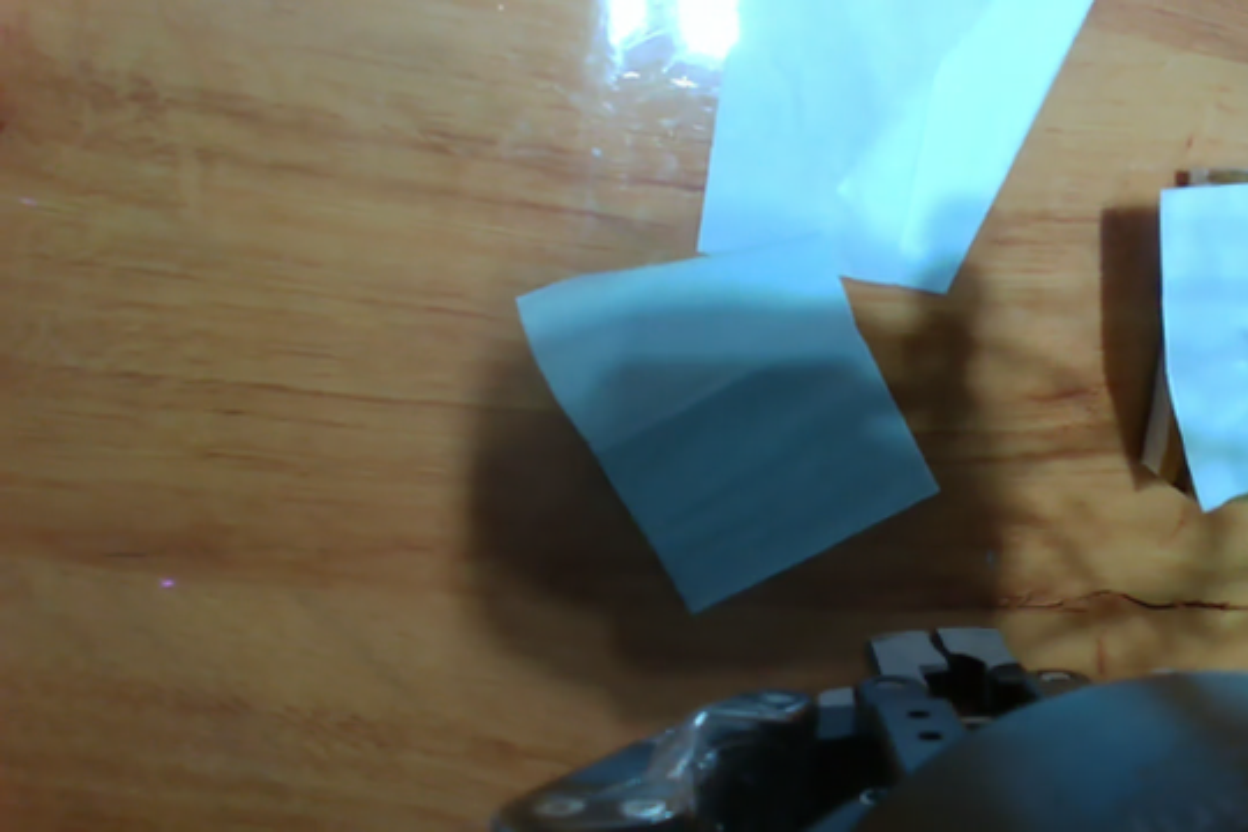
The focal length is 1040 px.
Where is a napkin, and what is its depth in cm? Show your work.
Pixel: (701, 354)
Opposite edges: (665, 265), (799, 563)
Span in the image = sqrt((799 - 665)^2 + (563 - 265)^2) = 327 px
Actual span ≈ 13.5 cm
Distance from the camera = focal length * actual span / span in the image = 1040 * 13.5 / 327 = 42.9 cm
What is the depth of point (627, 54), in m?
0.381
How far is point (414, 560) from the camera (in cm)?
42.5
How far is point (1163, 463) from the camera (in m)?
0.412
